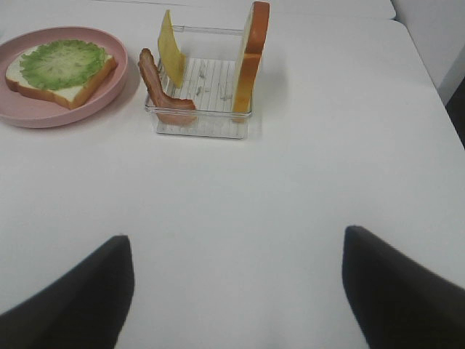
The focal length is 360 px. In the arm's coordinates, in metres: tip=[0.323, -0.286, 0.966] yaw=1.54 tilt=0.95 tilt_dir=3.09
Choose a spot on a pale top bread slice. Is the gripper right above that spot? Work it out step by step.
Pale top bread slice: pixel (70, 97)
Going straight down, the gripper lands at: (217, 348)
Offset right in the picture ≈ -0.197 m
Offset up in the picture ≈ 0.296 m
Picture right, in the arm's axes = (cos(yaw), sin(yaw)) = (cos(1.54), sin(1.54)) = (0.031, 1.000)
Picture up, in the arm's axes = (-sin(yaw), cos(yaw)) = (-1.000, 0.031)
Move = offset right × picture right + offset up × picture up = -0.197 × (0.031, 1.000) + 0.296 × (-1.000, 0.031) = (-0.302, -0.188) m
Goal = tip + move = (0.323, -0.286) + (-0.302, -0.188) = (0.021, -0.474) m
Distance to move = √((-0.302)² + (-0.188)²) = 0.356 m
Lined up (within 0.02 m)? 0.356 ≥ 0.02, so no
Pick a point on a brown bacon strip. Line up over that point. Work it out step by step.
Brown bacon strip: pixel (149, 70)
Going straight down, the gripper lands at: (217, 348)
Offset right in the picture ≈ -0.087 m
Offset up in the picture ≈ 0.295 m
Picture right, in the arm's axes = (cos(yaw), sin(yaw)) = (cos(1.54), sin(1.54)) = (0.031, 1.000)
Picture up, in the arm's axes = (-sin(yaw), cos(yaw)) = (-1.000, 0.031)
Move = offset right × picture right + offset up × picture up = -0.087 × (0.031, 1.000) + 0.295 × (-1.000, 0.031) = (-0.298, -0.078) m
Goal = tip + move = (0.323, -0.286) + (-0.298, -0.078) = (0.025, -0.364) m
Distance to move = √((-0.298)² + (-0.078)²) = 0.308 m
Lined up to begin with (within 0.02 m)? 0.308 ≥ 0.02, so no
